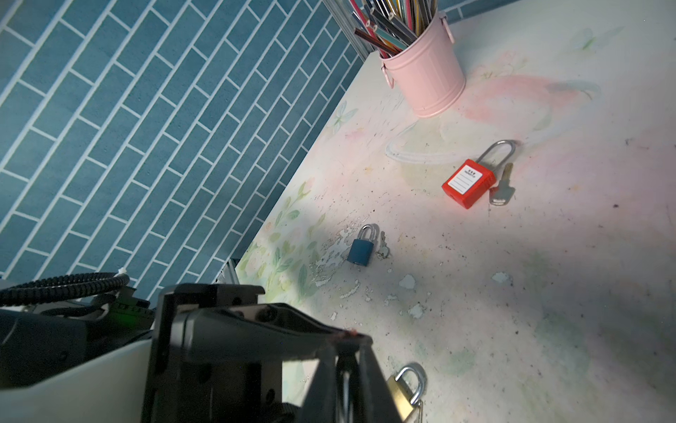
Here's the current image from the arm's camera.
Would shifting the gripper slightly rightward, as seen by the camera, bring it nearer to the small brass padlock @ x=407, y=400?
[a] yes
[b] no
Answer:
a
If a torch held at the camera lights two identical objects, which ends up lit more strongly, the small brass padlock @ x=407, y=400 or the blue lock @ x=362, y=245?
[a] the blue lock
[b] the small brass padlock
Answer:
b
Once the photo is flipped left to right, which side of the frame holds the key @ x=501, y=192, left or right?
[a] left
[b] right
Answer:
a
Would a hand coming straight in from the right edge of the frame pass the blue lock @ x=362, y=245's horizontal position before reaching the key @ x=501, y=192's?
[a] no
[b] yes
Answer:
a
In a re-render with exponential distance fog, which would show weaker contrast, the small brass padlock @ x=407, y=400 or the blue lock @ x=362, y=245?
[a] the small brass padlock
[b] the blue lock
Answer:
b
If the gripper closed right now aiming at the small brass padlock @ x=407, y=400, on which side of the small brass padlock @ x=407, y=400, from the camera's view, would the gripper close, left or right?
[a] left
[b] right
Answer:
a
